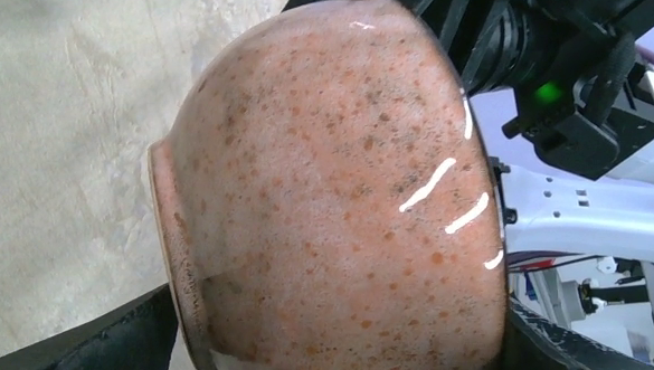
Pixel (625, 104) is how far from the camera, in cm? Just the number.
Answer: 26.2
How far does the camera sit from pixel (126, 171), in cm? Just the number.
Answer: 28.1
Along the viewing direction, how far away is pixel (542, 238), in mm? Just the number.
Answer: 377
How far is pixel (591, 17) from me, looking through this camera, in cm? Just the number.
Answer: 21.9
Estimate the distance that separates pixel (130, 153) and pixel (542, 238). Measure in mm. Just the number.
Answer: 309
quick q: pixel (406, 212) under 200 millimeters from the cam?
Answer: Yes.
